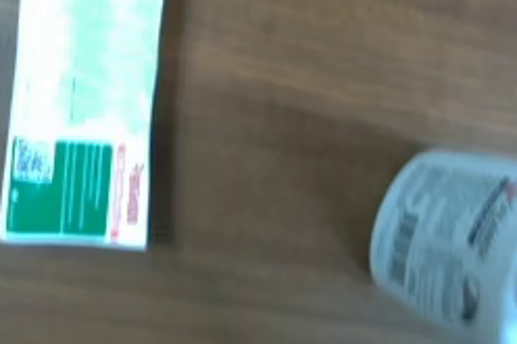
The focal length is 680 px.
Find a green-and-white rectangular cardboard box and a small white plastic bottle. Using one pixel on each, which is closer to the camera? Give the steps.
Green-and-white rectangular cardboard box: at (90, 67), depth ≈ 22.8 cm
Small white plastic bottle: at (493, 263), depth ≈ 19.1 cm
Depths: 19.1 < 22.8
Closer: small white plastic bottle
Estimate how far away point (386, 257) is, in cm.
25.7
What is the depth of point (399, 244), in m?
0.248
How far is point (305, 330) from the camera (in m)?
0.274
